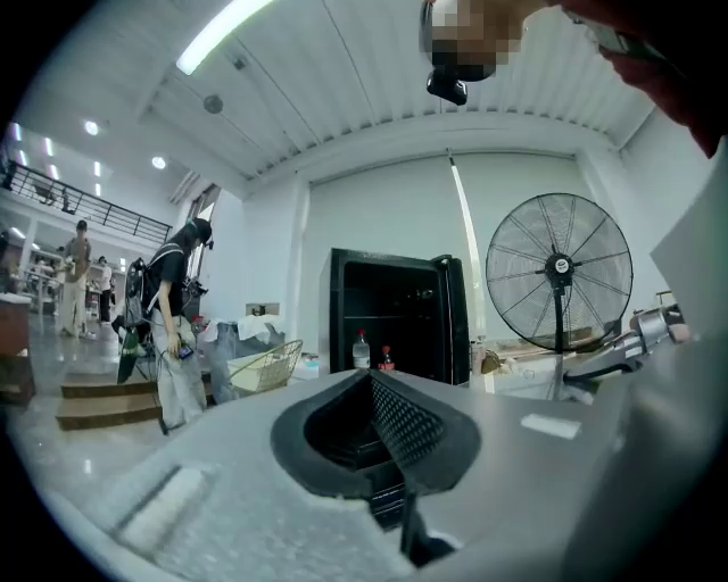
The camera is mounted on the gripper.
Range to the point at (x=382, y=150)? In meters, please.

The point at (x=382, y=150) sits 1.600 meters from the camera.

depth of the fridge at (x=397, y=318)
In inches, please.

Measured from the camera, the fridge at (x=397, y=318) is 25.5 inches away.

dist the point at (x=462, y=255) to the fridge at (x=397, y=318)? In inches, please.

The fridge at (x=397, y=318) lies at a distance from the point at (x=462, y=255) of about 42.6 inches.

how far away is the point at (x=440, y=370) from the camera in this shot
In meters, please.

The point at (x=440, y=370) appears at a camera distance of 0.486 meters.

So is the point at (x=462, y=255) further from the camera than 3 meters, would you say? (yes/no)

no

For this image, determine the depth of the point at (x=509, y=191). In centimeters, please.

The depth of the point at (x=509, y=191) is 126.5 centimeters.

